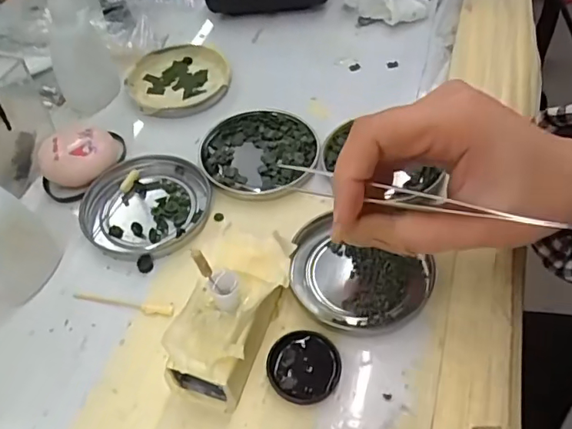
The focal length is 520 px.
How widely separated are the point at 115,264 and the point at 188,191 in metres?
0.066

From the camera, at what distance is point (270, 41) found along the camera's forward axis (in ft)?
1.442

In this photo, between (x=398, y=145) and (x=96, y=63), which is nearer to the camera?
(x=398, y=145)

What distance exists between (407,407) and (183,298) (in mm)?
130

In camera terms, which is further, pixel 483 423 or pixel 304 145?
pixel 304 145

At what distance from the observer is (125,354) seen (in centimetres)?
27.1

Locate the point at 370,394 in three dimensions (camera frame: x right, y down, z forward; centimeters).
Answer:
(4.1, 8.7, 25.3)

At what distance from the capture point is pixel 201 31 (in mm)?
456

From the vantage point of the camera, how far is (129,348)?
27.3cm

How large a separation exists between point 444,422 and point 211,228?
0.166 meters

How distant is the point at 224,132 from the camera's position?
370 mm

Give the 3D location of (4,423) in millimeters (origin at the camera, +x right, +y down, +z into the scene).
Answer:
(-136, 101, 252)

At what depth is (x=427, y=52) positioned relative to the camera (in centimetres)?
42.2

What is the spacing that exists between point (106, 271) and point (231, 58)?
0.224 metres

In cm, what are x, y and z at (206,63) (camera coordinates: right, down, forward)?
(-6.5, -12.3, 42.4)

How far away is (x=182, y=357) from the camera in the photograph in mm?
226

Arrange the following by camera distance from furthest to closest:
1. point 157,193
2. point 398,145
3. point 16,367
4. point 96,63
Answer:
point 96,63
point 157,193
point 16,367
point 398,145

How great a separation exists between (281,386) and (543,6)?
1.461 ft

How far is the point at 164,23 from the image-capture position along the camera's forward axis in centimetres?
46.2

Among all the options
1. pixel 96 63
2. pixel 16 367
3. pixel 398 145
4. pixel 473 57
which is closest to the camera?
pixel 398 145

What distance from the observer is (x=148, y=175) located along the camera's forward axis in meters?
0.349

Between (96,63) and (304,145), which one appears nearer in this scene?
(304,145)

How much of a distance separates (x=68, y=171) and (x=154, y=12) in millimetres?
183
